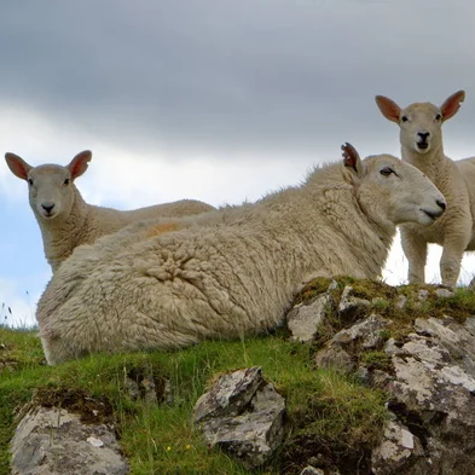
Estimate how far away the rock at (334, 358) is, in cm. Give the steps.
Endpoints: (315, 354), (355, 363)
Physical size ≈ 35.7 cm
Size in the image = sqrt((355 - 315)^2 + (363 - 354)^2) = 41 px
Focal length ≈ 930 px
Distance = focal length * physical size / size in the image = 930 * 35.7 / 41 = 809.8 cm
